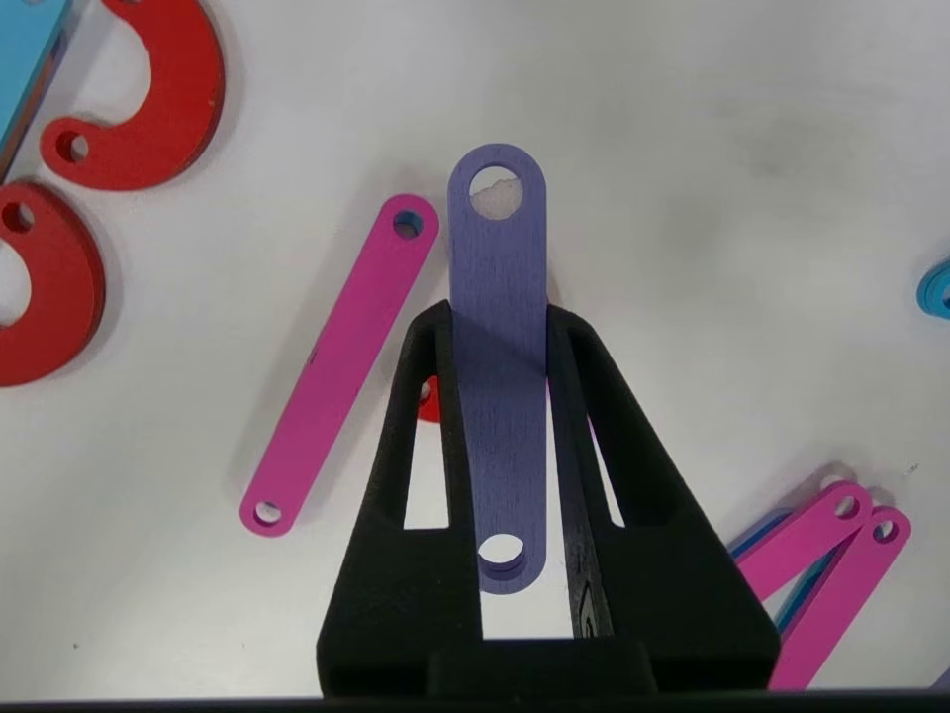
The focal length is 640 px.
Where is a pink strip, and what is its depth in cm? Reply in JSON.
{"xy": [393, 255], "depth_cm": 20.5}
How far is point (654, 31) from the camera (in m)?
0.202
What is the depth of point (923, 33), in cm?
20.7
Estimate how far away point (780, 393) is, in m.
0.234
